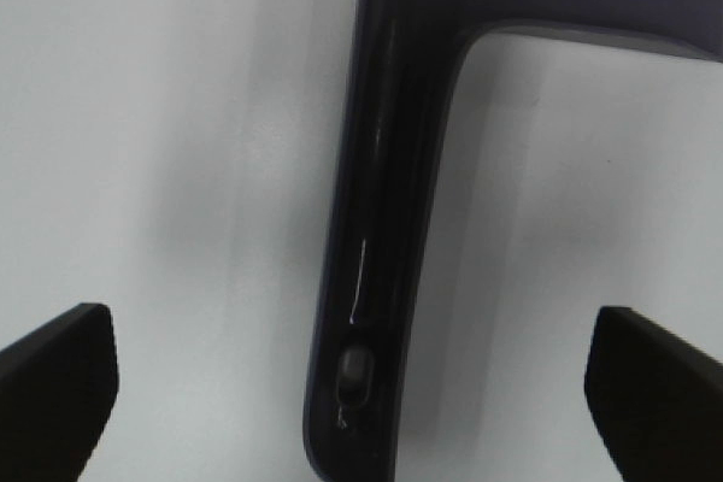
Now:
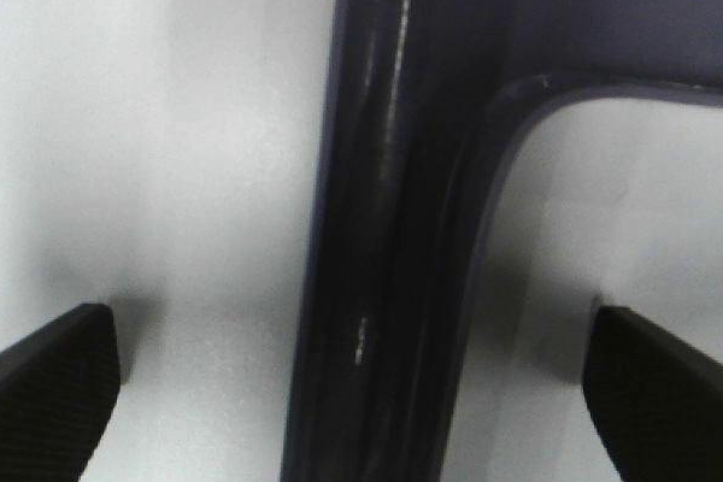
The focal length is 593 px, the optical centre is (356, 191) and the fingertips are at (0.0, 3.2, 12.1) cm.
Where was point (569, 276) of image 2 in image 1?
[506, 159]
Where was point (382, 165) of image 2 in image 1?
[386, 79]
